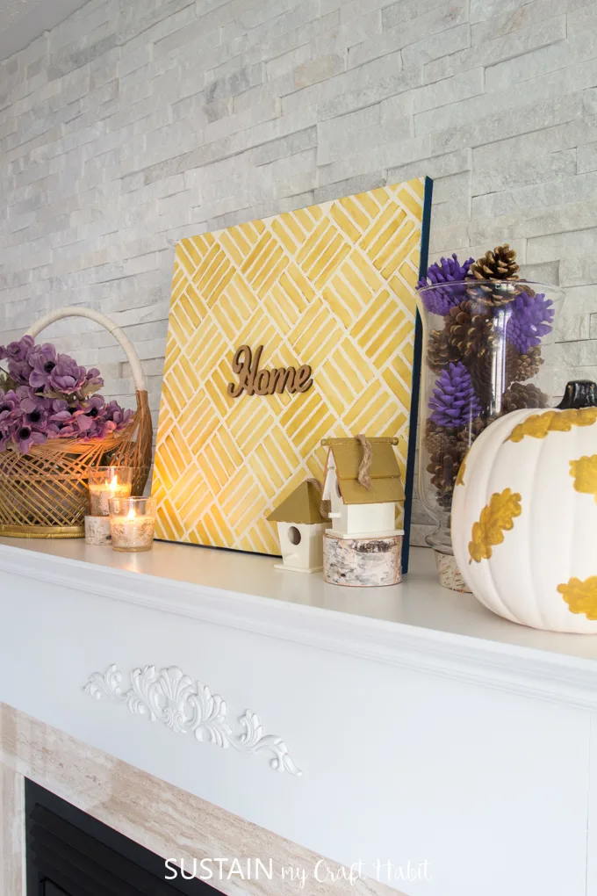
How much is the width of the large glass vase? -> 0.141 metres
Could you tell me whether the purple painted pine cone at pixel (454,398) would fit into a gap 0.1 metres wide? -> yes
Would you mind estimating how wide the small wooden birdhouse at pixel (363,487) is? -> 0.086 metres
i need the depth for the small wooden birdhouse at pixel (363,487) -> 1.067 metres
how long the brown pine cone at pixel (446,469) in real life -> 0.075 metres
